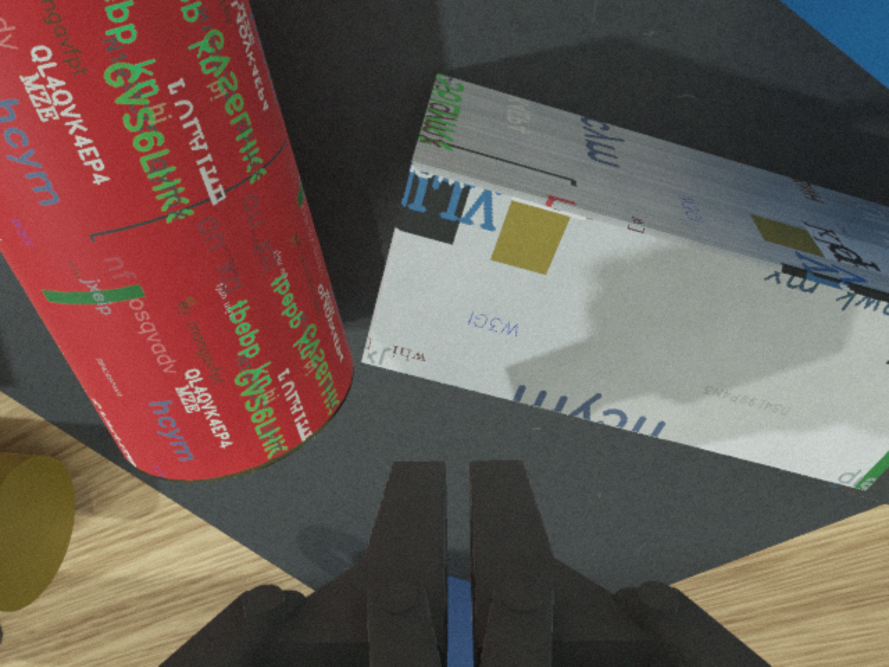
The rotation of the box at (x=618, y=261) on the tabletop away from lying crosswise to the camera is 15°.
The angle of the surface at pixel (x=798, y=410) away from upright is 90°.
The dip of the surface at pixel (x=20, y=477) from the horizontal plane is 90°.
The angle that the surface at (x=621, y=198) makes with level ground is 90°.
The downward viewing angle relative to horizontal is 52°.
